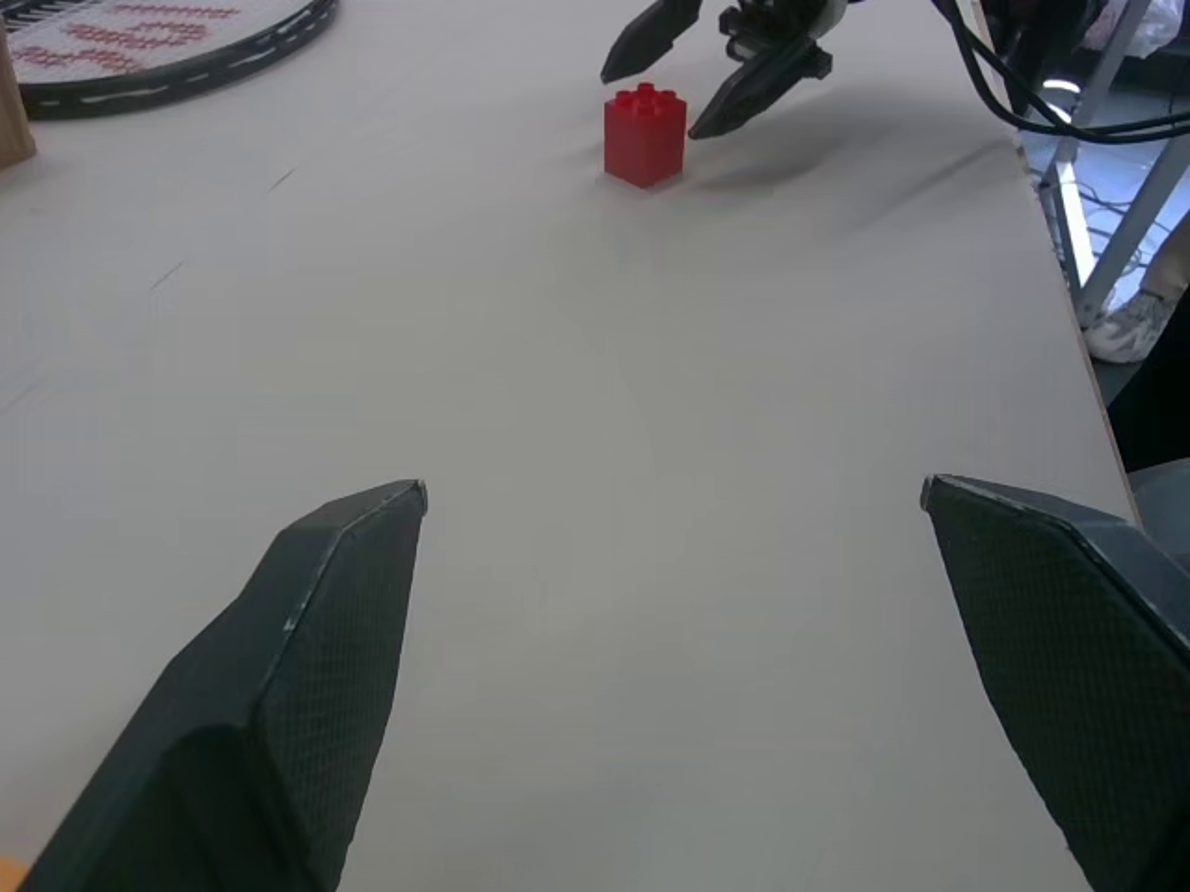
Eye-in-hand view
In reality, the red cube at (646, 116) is 4 cm wide.
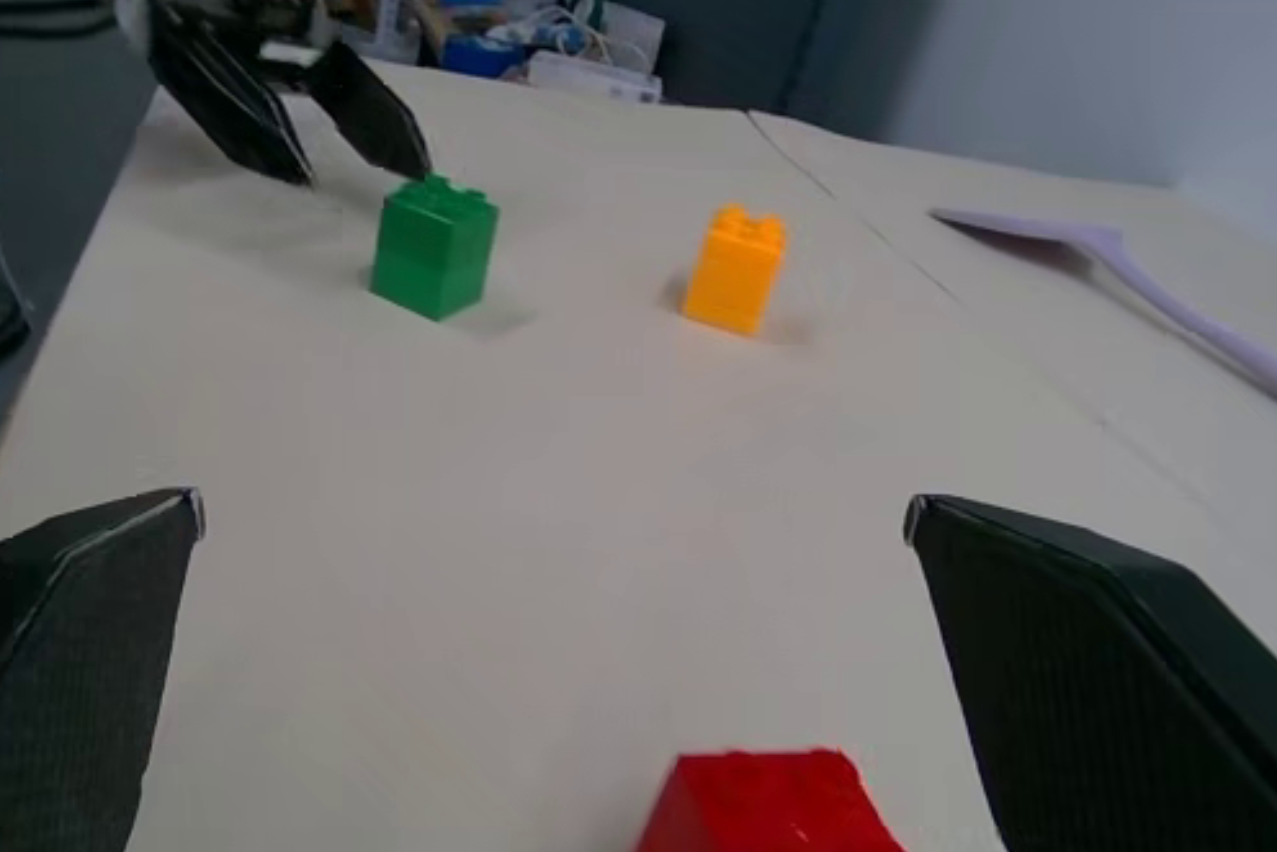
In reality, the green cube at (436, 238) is 4 cm wide.
